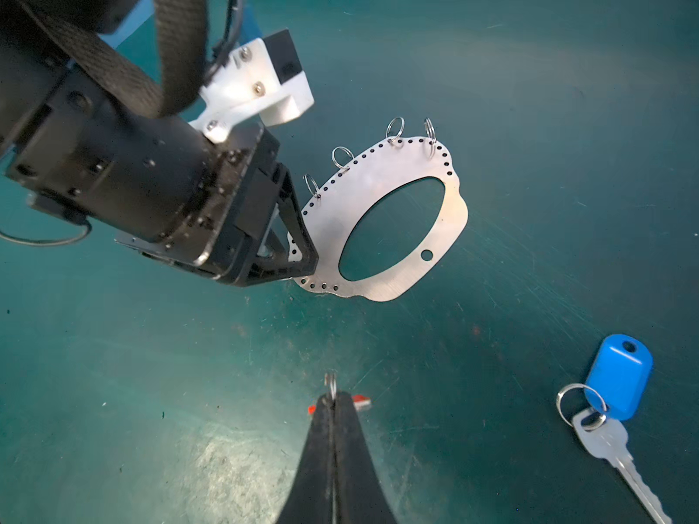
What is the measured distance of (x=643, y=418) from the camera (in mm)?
179

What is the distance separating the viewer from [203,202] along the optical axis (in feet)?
0.415

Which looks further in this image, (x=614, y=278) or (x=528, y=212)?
(x=528, y=212)

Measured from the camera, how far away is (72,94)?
0.084m

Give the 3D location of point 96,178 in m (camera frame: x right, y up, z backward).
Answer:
(-0.093, 0.029, -0.100)

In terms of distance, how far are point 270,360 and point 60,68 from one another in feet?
0.629

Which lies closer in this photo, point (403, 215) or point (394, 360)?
point (394, 360)

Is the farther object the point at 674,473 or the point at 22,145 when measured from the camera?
the point at 674,473

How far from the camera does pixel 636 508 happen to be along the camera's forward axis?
0.168 m

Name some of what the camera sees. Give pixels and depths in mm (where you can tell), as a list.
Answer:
- blue key (618,379): 181 mm
- red key (361,402)

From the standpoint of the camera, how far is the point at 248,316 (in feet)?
0.785

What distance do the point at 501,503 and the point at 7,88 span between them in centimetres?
26.6

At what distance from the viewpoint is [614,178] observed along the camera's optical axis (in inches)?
9.06

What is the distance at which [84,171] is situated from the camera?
9.7cm

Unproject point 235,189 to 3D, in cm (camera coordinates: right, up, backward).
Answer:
(-5.0, 3.0, -12.4)

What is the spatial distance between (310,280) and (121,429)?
0.586ft

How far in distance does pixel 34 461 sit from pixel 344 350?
0.846 feet

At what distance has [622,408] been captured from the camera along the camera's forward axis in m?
0.177
